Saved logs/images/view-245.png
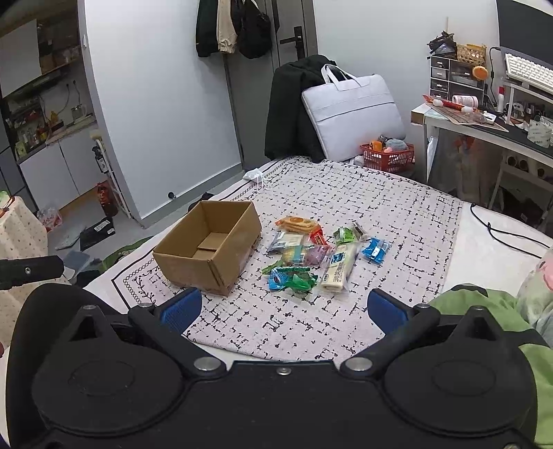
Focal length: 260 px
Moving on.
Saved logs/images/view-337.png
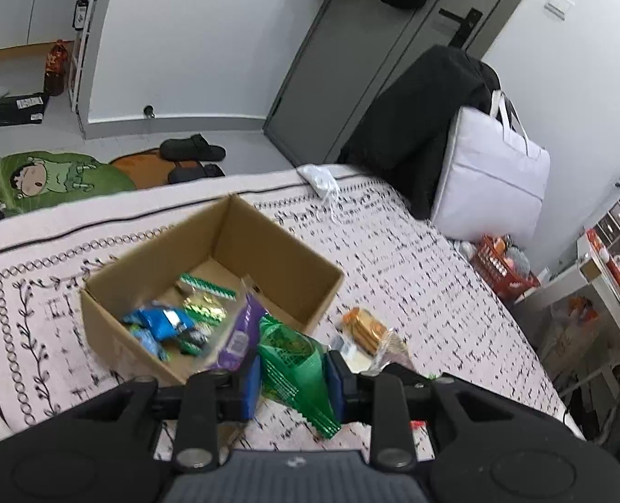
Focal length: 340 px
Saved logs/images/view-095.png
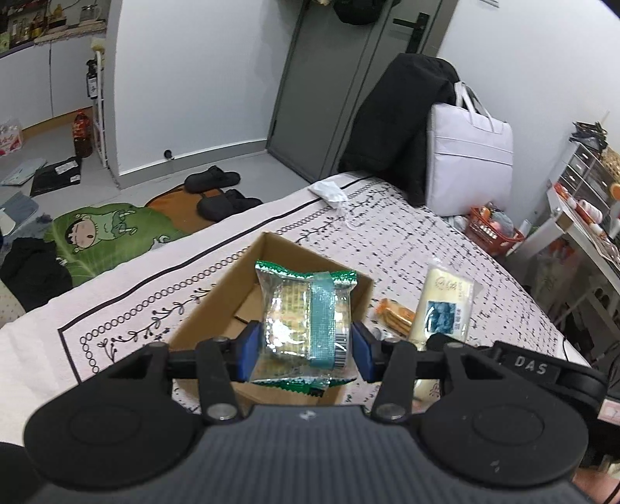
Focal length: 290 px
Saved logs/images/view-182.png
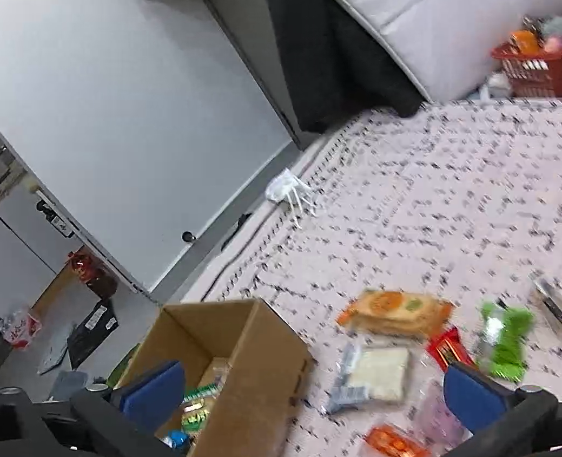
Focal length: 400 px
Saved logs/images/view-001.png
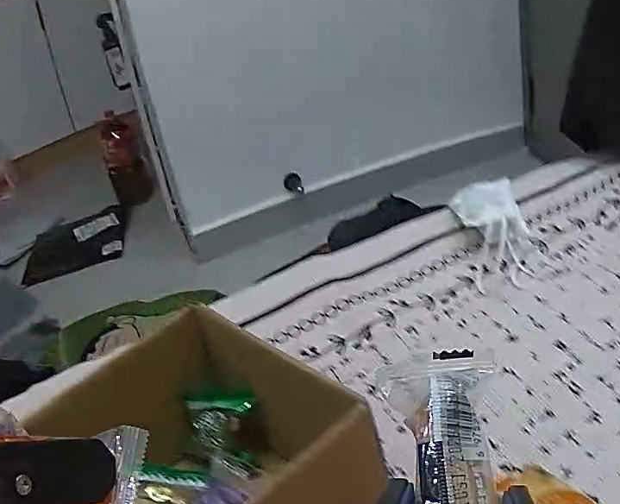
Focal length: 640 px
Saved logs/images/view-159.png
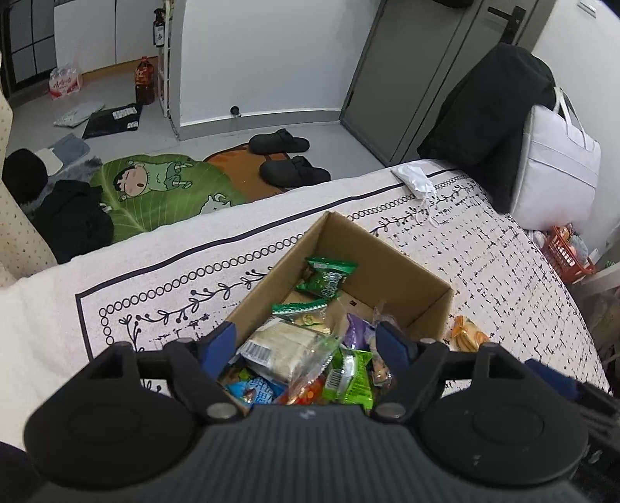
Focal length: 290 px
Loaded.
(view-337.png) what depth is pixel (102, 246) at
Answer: About 34.8 centimeters
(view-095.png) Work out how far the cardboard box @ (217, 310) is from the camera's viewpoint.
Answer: About 30.7 centimeters
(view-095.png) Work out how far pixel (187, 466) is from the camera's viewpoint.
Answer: About 4.0 centimeters
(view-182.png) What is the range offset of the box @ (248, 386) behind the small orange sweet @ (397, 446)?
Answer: About 5.4 centimeters
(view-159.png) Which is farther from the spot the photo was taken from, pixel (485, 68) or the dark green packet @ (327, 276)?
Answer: Pixel (485, 68)
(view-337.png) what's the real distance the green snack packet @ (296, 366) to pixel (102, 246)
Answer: About 32.5 centimeters
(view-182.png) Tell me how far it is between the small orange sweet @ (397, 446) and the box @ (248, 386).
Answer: About 12.5 centimeters
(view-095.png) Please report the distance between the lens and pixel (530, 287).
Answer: About 81.2 centimeters
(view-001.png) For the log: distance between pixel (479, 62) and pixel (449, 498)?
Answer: About 157.3 centimeters
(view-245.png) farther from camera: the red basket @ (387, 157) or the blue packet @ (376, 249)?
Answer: The red basket
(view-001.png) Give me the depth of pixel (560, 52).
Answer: About 143.5 centimeters
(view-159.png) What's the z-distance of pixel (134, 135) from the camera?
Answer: About 110.7 centimeters
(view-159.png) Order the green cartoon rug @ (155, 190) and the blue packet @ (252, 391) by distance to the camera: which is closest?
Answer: The blue packet
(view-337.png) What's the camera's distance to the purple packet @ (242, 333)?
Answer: About 30.4 centimeters
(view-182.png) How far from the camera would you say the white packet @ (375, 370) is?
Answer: About 30.9 centimeters
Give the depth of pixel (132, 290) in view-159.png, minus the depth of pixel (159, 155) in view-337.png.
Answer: -93.8 centimeters
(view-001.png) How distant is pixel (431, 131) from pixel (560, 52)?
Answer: About 38.2 centimeters
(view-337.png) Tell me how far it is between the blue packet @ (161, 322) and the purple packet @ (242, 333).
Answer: About 7.5 centimeters
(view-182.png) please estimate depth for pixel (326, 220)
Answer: About 52.9 centimeters
